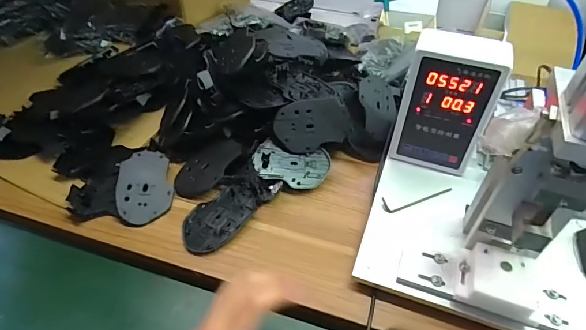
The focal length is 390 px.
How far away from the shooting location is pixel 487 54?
44.5 cm

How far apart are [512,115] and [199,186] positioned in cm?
40.4

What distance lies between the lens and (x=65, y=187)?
1.836ft

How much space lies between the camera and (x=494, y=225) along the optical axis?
41.3 centimetres

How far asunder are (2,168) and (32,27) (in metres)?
0.430

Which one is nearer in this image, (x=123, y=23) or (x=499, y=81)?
(x=499, y=81)

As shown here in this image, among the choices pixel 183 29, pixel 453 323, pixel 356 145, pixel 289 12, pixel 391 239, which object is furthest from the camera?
pixel 289 12

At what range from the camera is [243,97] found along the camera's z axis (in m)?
0.582

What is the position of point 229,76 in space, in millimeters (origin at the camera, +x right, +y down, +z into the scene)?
(-97, -135, 592)

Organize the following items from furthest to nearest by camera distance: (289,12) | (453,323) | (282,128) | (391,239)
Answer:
(289,12) > (282,128) > (391,239) > (453,323)

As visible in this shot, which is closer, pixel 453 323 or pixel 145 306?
pixel 453 323

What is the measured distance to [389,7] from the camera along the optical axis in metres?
0.903

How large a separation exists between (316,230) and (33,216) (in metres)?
0.394

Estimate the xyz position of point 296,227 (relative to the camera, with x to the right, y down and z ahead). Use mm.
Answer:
(4, 85, 529)

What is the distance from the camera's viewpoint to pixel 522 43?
0.829 meters

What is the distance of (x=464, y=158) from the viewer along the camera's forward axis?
1.750 ft

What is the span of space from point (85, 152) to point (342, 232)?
39.7cm

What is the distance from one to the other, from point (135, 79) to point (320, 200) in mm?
397

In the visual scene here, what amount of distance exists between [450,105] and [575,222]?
0.222 metres

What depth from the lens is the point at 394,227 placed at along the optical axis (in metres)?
0.484

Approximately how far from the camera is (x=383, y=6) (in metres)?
0.907

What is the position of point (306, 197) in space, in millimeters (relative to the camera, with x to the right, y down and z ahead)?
(20, 46, 560)
